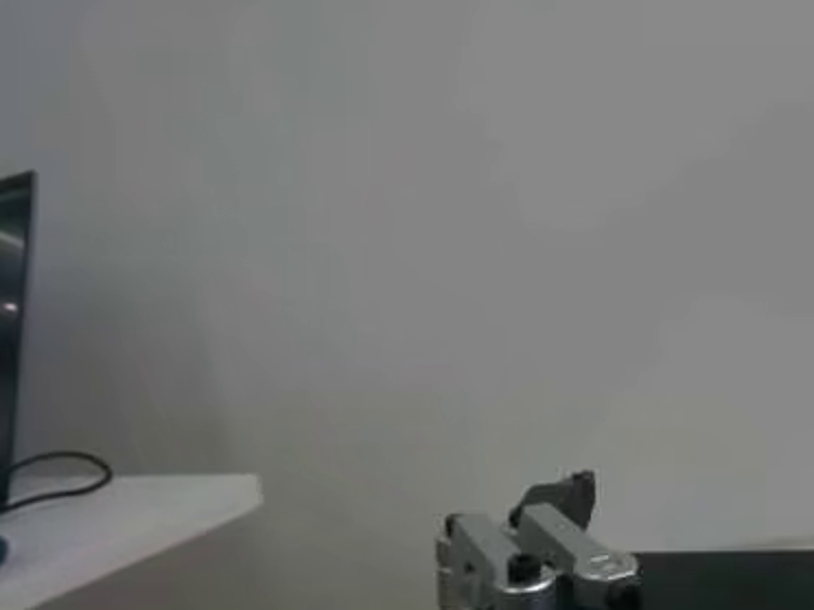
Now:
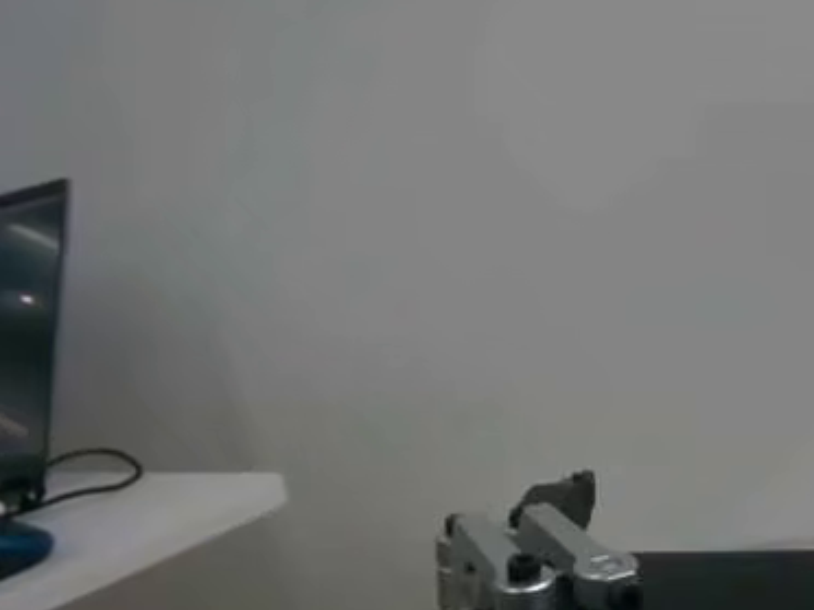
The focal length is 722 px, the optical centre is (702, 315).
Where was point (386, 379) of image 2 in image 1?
[370, 377]
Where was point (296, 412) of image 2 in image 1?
[277, 412]
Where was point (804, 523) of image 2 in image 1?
[800, 521]
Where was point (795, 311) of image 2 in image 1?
[790, 304]
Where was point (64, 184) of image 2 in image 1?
[30, 177]
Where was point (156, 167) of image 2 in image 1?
[129, 160]
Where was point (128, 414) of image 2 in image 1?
[102, 416]
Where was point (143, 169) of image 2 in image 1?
[116, 162]
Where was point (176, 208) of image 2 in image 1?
[150, 203]
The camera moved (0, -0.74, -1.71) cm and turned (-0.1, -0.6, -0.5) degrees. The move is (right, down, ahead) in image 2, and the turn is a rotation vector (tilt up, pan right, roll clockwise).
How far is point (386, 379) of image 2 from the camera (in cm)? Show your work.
Match in image 1: (370, 377)
Lens distortion: small
Corrected for the turn = (370, 377) rotated by (0.1, 0.6, 0.5) degrees = (379, 373)
Disparity in x = 379 - 386 = -7 px, too small to triangulate
Estimated depth ~ 71.2 cm
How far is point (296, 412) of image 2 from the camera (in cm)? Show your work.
Match in image 1: (277, 412)
Lens distortion: small
Corrected for the turn = (277, 412) rotated by (0.1, 0.6, 0.5) degrees = (286, 406)
Disparity in x = 286 - 296 = -10 px
Pixels from centre = 286 - 702 = -416 px
Depth = (focal length * move right - pixels from centre * move ahead) / disparity = (722 * 0 - (-416) * (-1.71)) / (-10) = (0 - 711.36) / (-10) = -711.36 / (-10) = 71.1 cm
